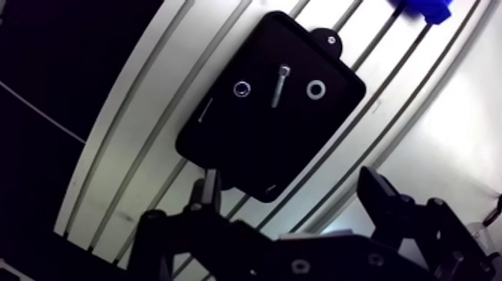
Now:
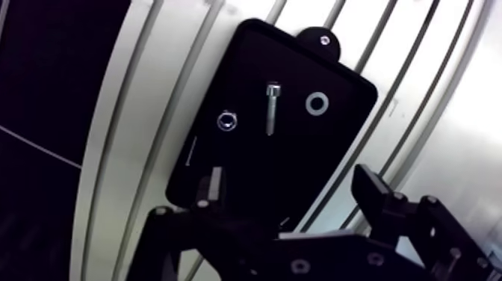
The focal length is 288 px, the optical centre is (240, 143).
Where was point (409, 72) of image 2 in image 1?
[395, 79]
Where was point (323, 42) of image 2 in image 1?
[330, 41]
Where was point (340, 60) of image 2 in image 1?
[340, 58]
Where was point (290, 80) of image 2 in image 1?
[297, 66]
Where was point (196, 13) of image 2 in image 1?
[232, 1]
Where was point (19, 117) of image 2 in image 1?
[15, 70]
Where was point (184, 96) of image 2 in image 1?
[209, 62]
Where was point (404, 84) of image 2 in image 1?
[389, 89]
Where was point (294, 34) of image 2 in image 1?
[308, 30]
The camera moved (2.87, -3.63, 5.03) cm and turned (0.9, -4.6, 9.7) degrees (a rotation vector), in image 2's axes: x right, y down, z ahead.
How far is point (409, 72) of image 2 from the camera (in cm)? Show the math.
Same point in image 1: (395, 79)
Lens distortion: too large to triangulate
Depth by eye ≈ 26.5 cm
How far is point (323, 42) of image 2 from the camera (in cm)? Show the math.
Same point in image 1: (330, 41)
Lens distortion: too large to triangulate
Depth by eye ≈ 24.0 cm
